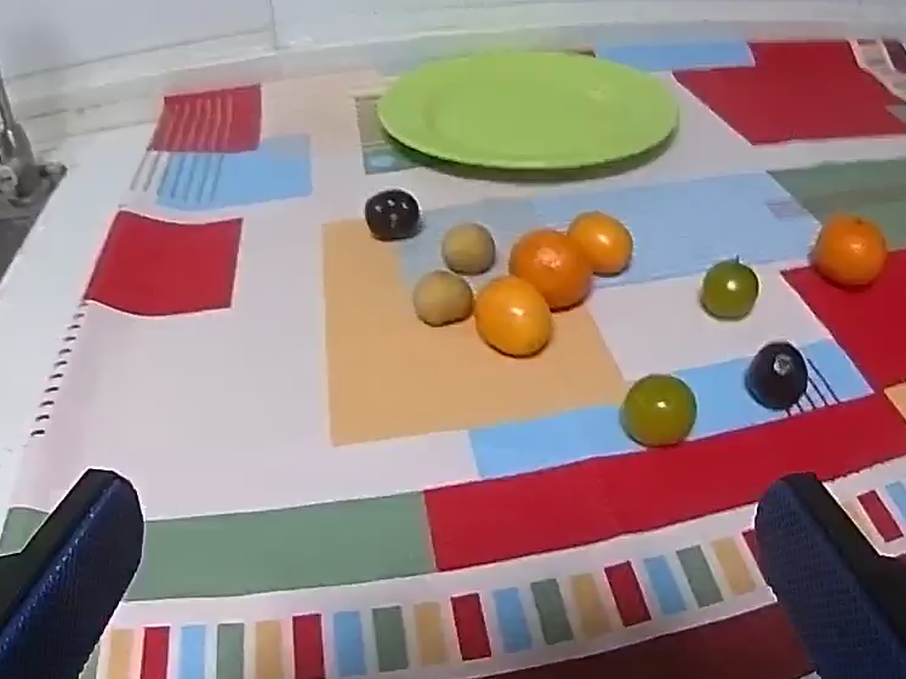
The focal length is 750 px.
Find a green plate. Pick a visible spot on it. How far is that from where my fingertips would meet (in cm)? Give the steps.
Where the fingertips would meet: pixel (447, 459), depth ≈ 13.1 cm
Green plate: pixel (507, 107), depth ≈ 56.4 cm
Forward = object depth - fingertip depth = 56.4 - 13.1 = 43.3 cm
Right of the fingertips ≈ 4.6 cm
Down from the fingertips ≈ -15.7 cm
Straight-line distance = sqrt(forward^2 + right^2 + down^2) = sqrt(43.3^2 + 4.6^2 + (-15.7)^2) = 46.3 cm
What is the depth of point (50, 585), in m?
0.076
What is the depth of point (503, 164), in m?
0.457
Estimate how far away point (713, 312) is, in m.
0.345
